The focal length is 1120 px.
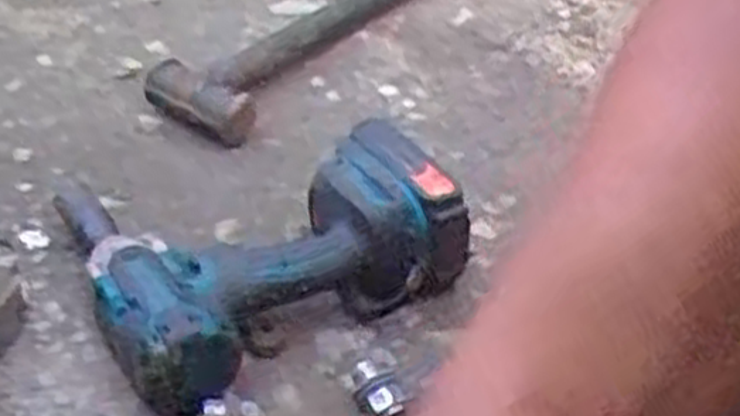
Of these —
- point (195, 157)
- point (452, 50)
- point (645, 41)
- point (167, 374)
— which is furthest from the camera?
point (452, 50)

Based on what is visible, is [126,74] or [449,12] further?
[449,12]

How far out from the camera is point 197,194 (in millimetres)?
825

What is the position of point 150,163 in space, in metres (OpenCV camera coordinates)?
(-0.167, -0.034, 0.851)

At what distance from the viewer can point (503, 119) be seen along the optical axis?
0.915 metres

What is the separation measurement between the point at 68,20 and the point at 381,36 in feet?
0.902

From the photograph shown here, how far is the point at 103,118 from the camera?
898mm

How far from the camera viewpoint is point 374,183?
0.723m

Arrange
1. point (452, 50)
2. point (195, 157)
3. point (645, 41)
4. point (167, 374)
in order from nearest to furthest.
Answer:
point (645, 41)
point (167, 374)
point (195, 157)
point (452, 50)

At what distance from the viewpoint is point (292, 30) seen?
96.5cm

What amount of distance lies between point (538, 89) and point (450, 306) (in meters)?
0.323

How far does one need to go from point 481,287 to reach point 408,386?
0.112m

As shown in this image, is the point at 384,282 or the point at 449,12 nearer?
the point at 384,282

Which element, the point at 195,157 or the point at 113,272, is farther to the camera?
the point at 195,157

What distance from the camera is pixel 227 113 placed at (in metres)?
0.867

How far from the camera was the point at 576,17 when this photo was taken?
1.077m

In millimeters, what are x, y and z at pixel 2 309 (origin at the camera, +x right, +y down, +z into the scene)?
(-227, 63, 688)

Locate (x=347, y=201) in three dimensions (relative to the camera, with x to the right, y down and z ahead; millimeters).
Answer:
(-15, -4, 720)

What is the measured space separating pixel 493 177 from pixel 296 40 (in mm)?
221

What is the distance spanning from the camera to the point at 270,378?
2.178 feet

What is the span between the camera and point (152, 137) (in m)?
0.876

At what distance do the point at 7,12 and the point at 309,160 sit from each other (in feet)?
1.037

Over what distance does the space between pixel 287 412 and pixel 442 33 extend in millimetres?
486
